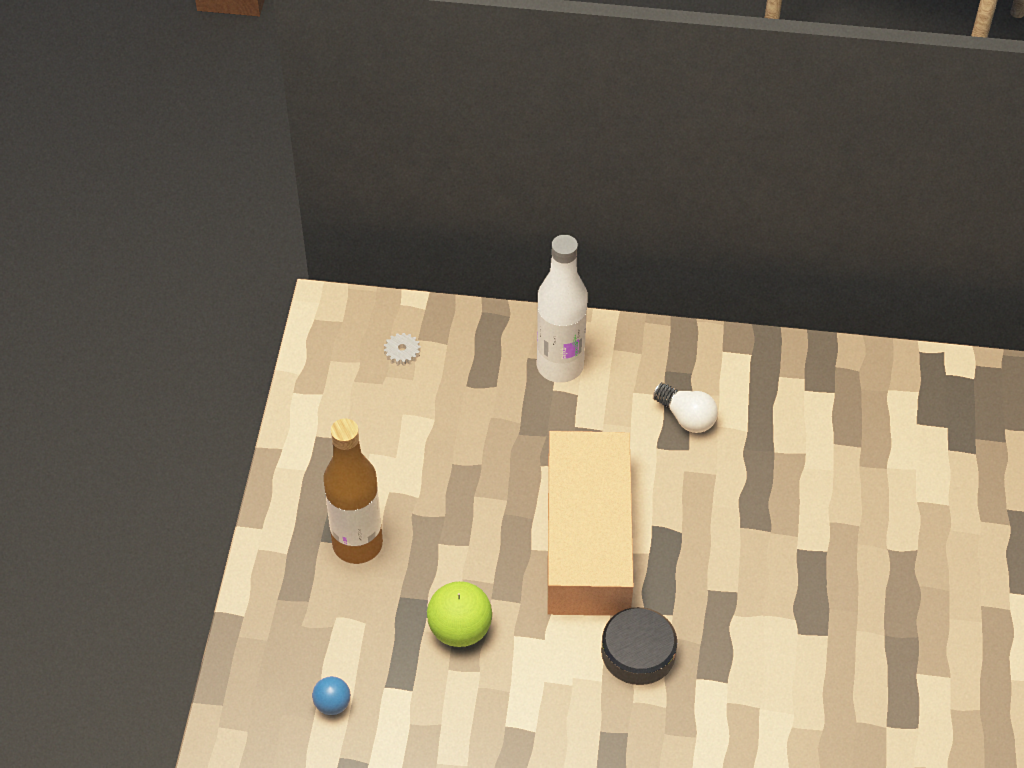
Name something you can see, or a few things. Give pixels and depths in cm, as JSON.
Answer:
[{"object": "can", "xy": [639, 646], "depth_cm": 218.8}, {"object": "bulb", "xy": [688, 407], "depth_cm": 237.1}]

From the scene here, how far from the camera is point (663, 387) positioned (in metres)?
2.404

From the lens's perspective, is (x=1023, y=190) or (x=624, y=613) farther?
(x=1023, y=190)

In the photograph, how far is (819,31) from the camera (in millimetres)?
2220

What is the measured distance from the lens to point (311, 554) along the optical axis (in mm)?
2300

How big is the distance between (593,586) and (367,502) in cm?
27.2

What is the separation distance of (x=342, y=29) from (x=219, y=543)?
1077 mm

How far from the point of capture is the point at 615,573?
2.207 m

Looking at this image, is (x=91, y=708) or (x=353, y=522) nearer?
(x=353, y=522)

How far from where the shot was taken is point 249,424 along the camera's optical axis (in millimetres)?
3240

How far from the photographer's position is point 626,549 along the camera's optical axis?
2.226m

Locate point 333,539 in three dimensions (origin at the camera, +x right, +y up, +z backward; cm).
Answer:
(-20.8, -18.1, -227.5)

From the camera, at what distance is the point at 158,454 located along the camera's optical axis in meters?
3.204

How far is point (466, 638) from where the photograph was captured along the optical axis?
2.186m

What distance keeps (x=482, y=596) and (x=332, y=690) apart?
0.198 meters

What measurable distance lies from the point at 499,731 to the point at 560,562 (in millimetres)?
202

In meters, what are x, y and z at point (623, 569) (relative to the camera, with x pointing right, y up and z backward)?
(0.126, -0.210, -2.210)

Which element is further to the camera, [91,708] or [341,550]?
[91,708]
